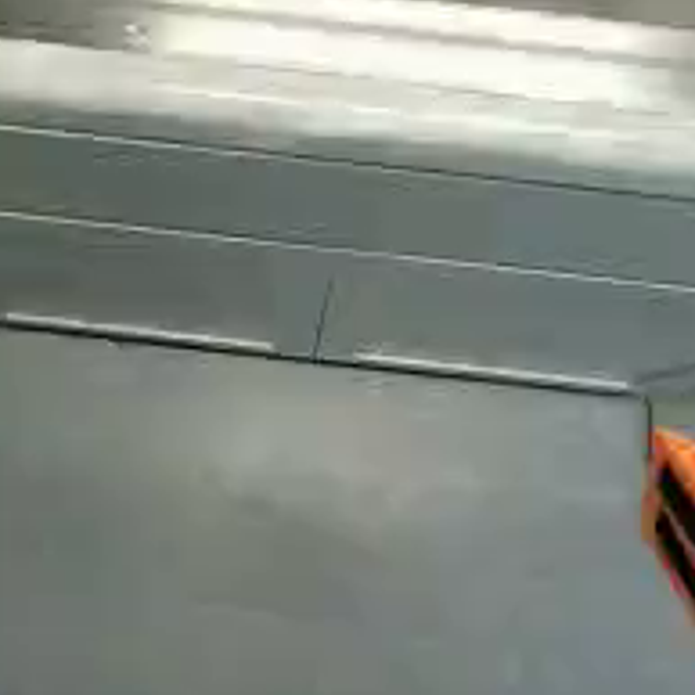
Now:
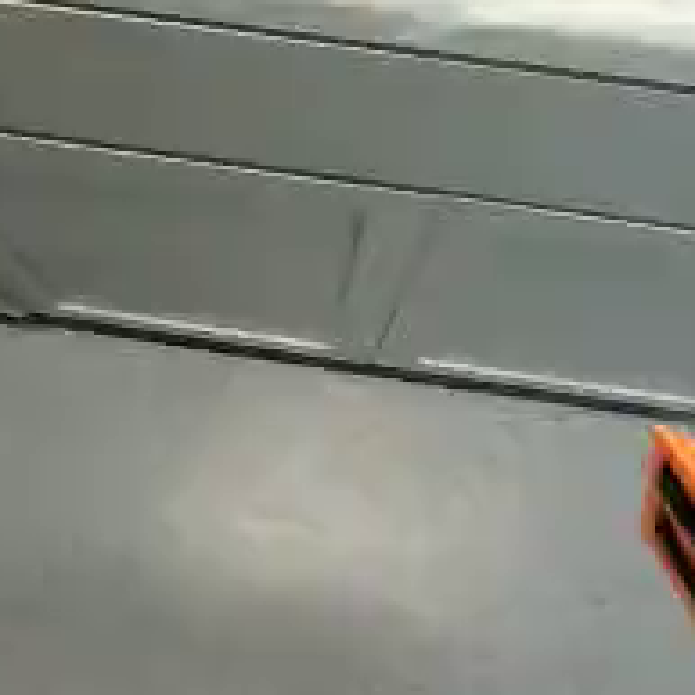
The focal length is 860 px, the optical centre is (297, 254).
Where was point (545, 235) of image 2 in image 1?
[443, 275]
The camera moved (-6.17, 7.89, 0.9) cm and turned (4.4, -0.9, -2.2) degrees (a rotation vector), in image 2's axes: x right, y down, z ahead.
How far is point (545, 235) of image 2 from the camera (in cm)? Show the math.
Match in image 1: (443, 275)
Lens distortion: small
Corrected for the turn = (443, 275) rotated by (-4.4, 0.9, 2.2) degrees = (456, 347)
Shift in y = 347 - 235 = 112 px
Pixels from centre = 347 - 254 = 93 px
Depth = (focal length × move down - pixels from centre × move ahead) / shift = (860 × 7.89 - 93 × 0.9) / 112 = (6785.4 - 83.7) / 112 = 6701.7 / 112 = 59.8 cm
